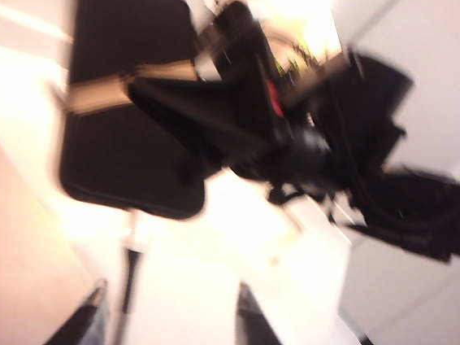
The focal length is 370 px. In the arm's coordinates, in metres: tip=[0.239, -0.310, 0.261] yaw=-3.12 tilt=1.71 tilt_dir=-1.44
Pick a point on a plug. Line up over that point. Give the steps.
Plug: at (136, 235)
Spot straight below the gripper: below the picture
Offset right in the picture ≈ -0.003 m
Offset up in the picture ≈ 0.068 m
Picture right, in the arm's axes = (cos(yaw), sin(yaw)) = (cos(-3.12), sin(-3.12)) = (-1.000, -0.022)
Picture up, in the arm's axes = (-sin(yaw), cos(yaw)) = (0.022, -1.000)
Move = offset right · picture right + offset up · picture up = -0.003 · (-1.000, -0.022) + 0.068 · (0.022, -1.000) = (0.004, -0.068) m
New position = tip + move = (0.239, -0.310) + (0.004, -0.068) = (0.243, -0.378) m
Distance to move = √(0.004² + (-0.068)²) = 0.068 m
Lined up already (within 0.02 m)? 0.068 ≥ 0.02, so no
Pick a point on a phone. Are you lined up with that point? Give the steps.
Phone: at (123, 61)
Spot straight below the gripper: below the picture
Offset right in the picture ≈ -0.058 m
Offset up in the picture ≈ 0.126 m
Picture right, in the arm's axes = (cos(yaw), sin(yaw)) = (cos(-3.12), sin(-3.12)) = (-1.000, -0.022)
Picture up, in the arm's axes = (-sin(yaw), cos(yaw)) = (0.022, -1.000)
Move = offset right · picture right + offset up · picture up = -0.058 · (-1.000, -0.022) + 0.126 · (0.022, -1.000) = (0.061, -0.125) m
New position = tip + move = (0.239, -0.310) + (0.061, -0.125) = (0.300, -0.435) m
Distance to move = √(0.061² + (-0.125)²) = 0.139 m
Lined up (within 0.02 m)? 0.139 ≥ 0.02, so no
